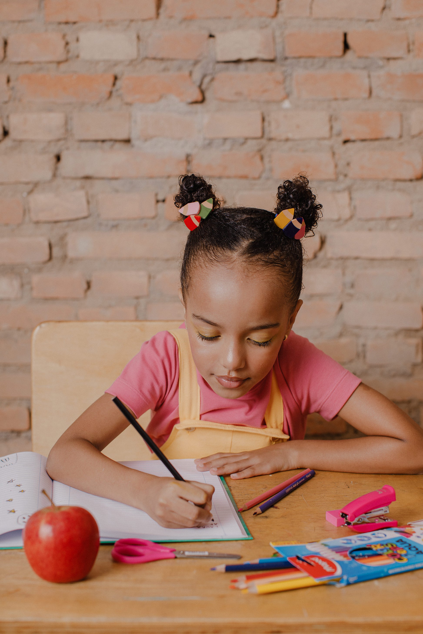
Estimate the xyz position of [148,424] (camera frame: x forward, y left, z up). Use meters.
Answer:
(1.18, 0.14, -0.24)

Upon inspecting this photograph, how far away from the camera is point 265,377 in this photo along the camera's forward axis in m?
1.07

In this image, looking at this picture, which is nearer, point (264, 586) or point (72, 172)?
point (264, 586)

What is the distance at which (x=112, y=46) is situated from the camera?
1420 mm

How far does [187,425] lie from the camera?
1.00m

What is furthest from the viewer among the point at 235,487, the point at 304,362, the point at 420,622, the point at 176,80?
the point at 176,80

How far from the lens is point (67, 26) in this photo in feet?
4.66

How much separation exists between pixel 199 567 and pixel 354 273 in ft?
3.62

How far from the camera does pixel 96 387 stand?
4.00 feet

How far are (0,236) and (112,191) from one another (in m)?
0.34

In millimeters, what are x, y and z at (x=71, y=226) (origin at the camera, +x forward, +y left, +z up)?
(1468, 396, 257)

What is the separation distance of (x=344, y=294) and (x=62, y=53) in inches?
40.6

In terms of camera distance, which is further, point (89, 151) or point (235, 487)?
point (89, 151)

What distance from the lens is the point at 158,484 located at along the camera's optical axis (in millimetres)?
688

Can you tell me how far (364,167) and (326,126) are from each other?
16 cm

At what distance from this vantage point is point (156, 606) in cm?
47

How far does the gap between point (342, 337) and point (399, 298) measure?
0.64 feet

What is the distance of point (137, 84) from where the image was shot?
143cm

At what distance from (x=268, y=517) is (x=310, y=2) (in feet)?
4.46

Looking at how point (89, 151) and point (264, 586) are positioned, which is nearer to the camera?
point (264, 586)

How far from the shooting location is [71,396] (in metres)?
1.21

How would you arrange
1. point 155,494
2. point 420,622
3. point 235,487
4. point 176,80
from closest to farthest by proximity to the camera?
1. point 420,622
2. point 155,494
3. point 235,487
4. point 176,80

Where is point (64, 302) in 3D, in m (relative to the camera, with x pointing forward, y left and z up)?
(1.49, 0.42, 0.04)
